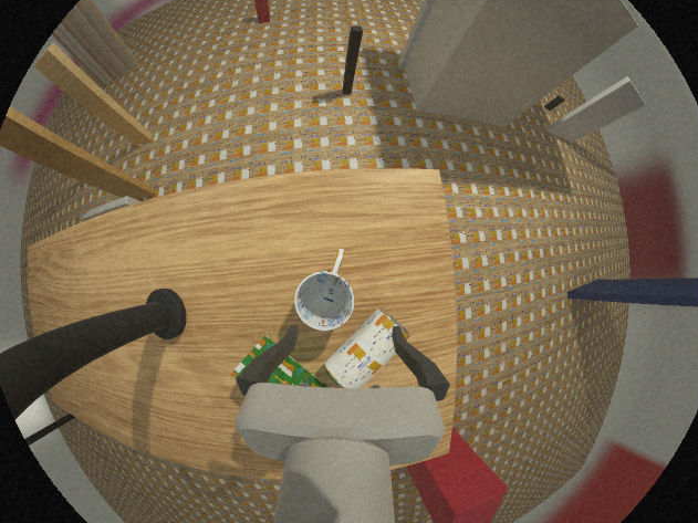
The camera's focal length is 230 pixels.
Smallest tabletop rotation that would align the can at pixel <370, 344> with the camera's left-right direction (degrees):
46
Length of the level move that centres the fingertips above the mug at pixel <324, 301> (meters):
0.018
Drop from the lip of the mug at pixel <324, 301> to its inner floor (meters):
0.068
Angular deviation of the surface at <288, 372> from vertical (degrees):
0
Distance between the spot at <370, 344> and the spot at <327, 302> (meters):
0.095
